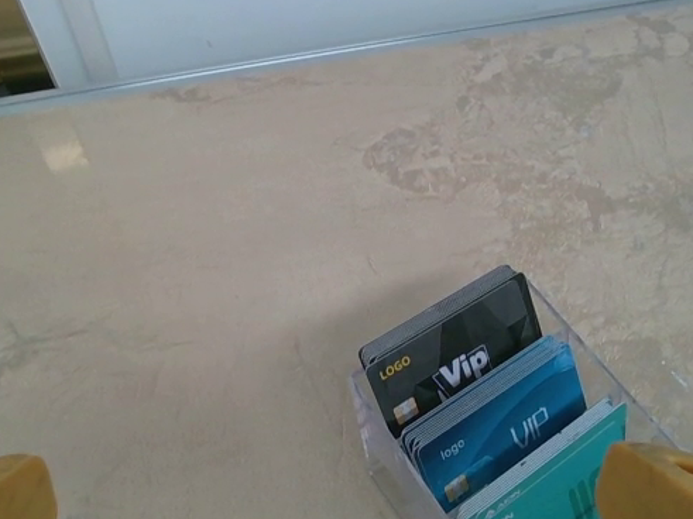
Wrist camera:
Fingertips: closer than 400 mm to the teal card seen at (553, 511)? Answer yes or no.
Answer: yes
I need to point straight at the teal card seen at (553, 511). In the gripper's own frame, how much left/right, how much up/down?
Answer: 95 mm to the right and 112 mm down
